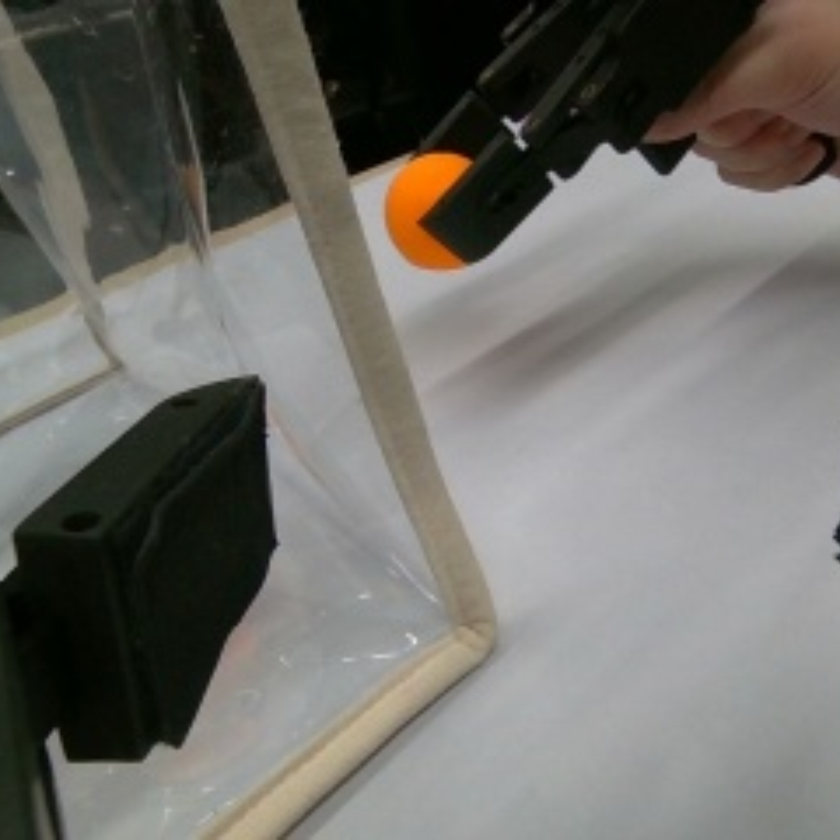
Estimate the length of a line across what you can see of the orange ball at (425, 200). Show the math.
Real span ~ 3.7 cm
Opposite edges: (423, 267), (427, 155)
Apparent span = sqrt((427 - 423)**2 + (267 - 155)**2) = 112 px
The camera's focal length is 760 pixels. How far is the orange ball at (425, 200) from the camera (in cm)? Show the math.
Depth = focal length * real span / apparent span = 760 * 3.7 / 112 = 25.1 cm
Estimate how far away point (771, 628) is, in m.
0.173
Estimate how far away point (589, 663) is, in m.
0.172
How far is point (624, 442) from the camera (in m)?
0.239
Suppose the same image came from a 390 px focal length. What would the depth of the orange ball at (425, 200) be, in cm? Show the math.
Depth = focal length * real span / apparent span = 390 * 3.7 / 112 = 12.9 cm
